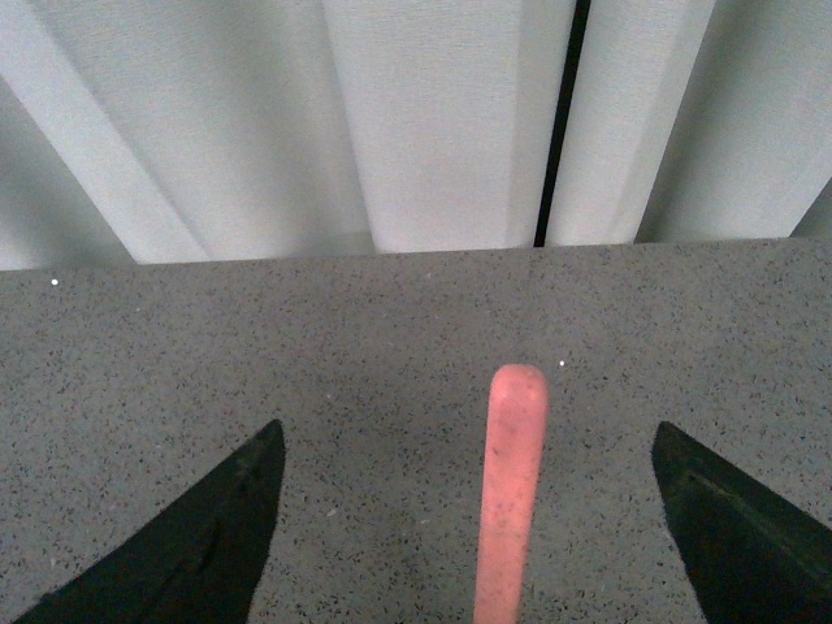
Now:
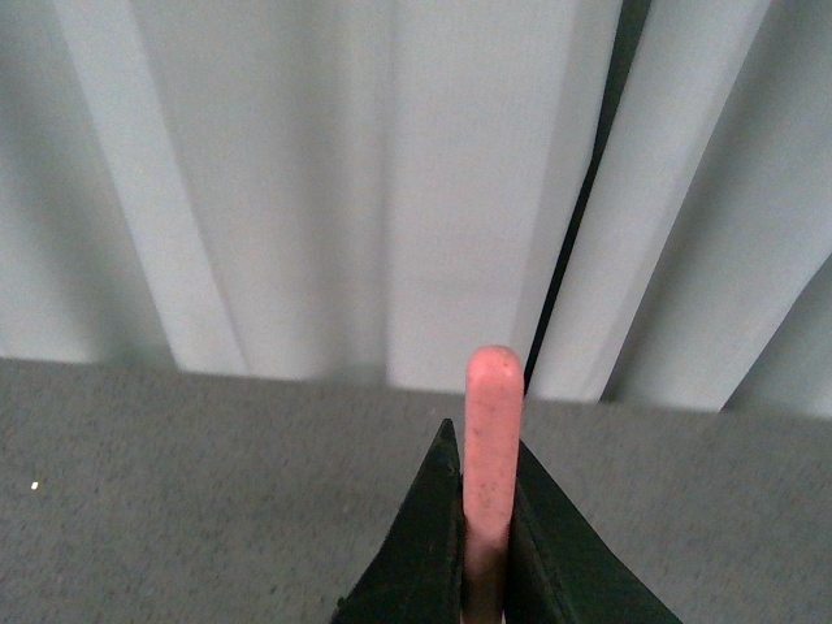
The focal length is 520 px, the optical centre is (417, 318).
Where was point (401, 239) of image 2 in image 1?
[346, 42]
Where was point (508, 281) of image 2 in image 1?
[498, 82]
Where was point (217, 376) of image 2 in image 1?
[176, 265]
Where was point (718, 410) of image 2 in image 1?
[786, 236]
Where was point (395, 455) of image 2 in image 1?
[385, 329]
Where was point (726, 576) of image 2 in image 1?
[801, 429]
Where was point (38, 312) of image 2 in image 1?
out of view
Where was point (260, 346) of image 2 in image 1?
[212, 221]
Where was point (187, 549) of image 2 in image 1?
[151, 457]
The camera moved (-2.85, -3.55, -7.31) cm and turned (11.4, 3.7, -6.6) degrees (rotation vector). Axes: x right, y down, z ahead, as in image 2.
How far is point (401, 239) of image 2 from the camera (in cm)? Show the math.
Same point in image 1: (346, 42)
Lens distortion: small
With the camera's turn undone = (346, 42) rotated by (-11.4, -3.7, 6.6) degrees = (343, 154)
Disparity in y = 154 - 239 = -85 px
Pixels from centre = 154 - 318 = -164 px
Depth = (focal length * move down - pixels from centre * move ahead) / disparity = (520 * (-3.55) - (-164) * (-7.31)) / (-85) = (-1846 - 1198.84) / (-85) = -3044.84 / (-85) = 35.8 cm
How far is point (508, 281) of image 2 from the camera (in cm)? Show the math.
Same point in image 1: (498, 82)
Lens distortion: small
With the camera's turn undone = (498, 82) rotated by (-11.4, -3.7, 6.6) degrees = (479, 207)
Disparity in y = 207 - 281 = -74 px
Pixels from centre = 207 - 318 = -111 px
Depth = (focal length * move down - pixels from centre * move ahead) / disparity = (520 * (-3.55) - (-111) * (-7.31)) / (-74) = (-1846 - 811.41) / (-74) = -2657.41 / (-74) = 35.9 cm
